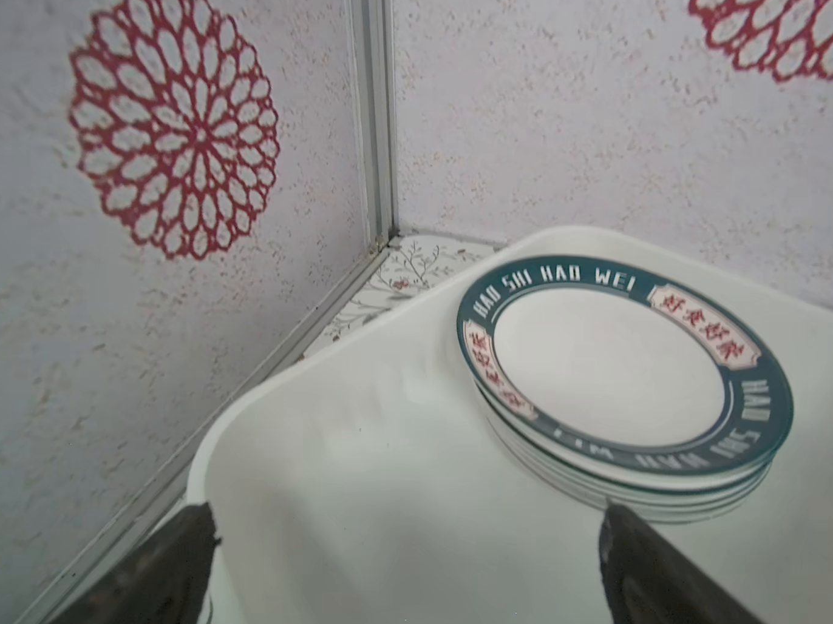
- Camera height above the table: 229mm
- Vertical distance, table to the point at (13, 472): 30mm
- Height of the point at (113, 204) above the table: 138mm
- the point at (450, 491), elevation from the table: 0mm
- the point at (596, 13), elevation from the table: 214mm
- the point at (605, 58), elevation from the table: 180mm
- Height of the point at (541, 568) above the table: 0mm
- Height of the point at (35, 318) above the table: 100mm
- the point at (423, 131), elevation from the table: 105mm
